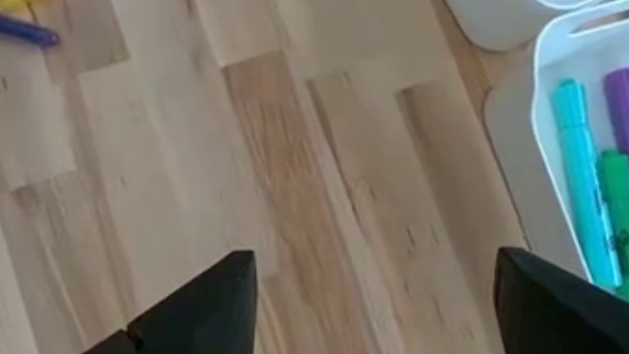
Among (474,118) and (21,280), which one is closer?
(21,280)

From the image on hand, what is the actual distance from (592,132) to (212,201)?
0.222 m

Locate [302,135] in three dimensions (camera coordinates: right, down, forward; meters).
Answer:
(-0.007, -0.023, 0.339)

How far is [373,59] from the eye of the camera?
35.2 cm

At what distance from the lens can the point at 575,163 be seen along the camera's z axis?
1.115 ft

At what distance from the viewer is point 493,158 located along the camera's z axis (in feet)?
1.152

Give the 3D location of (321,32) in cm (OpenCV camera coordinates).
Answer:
(0.4, -8.3, 35.1)

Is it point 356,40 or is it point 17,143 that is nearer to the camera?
point 17,143

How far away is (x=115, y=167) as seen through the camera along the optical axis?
323mm

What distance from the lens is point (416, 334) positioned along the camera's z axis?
0.328 m

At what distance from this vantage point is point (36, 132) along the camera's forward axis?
1.051ft

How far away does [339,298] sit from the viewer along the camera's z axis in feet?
1.071

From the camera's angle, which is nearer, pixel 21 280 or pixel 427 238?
pixel 21 280

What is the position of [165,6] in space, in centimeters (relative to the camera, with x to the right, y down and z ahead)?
(-8.4, -9.6, 34.1)

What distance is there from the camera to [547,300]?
0.085 metres

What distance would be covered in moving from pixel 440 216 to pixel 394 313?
60 mm

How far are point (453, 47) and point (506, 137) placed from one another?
6.7cm

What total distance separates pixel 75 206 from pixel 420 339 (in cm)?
19.5

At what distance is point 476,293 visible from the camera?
336 millimetres

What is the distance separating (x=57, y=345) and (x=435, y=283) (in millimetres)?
199
